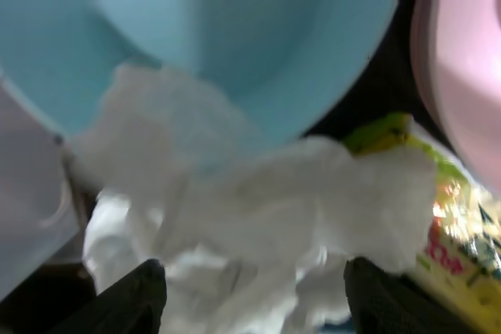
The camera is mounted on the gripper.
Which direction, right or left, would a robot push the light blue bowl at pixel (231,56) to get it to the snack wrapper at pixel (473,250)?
right
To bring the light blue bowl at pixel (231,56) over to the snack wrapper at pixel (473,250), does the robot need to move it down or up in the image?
down
